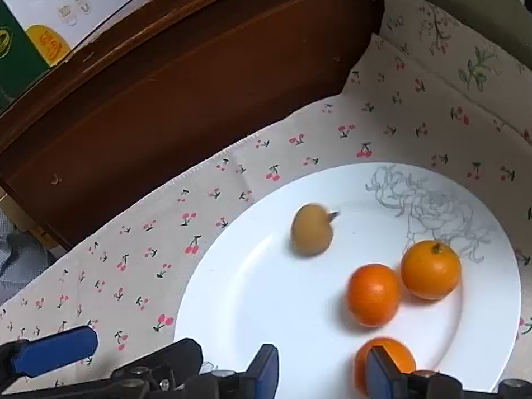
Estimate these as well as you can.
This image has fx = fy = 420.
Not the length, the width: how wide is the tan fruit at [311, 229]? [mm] 26 mm
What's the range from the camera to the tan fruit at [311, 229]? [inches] 9.9 in
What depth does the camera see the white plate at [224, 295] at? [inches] 10.4 in
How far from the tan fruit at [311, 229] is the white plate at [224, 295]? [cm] 7.2 cm
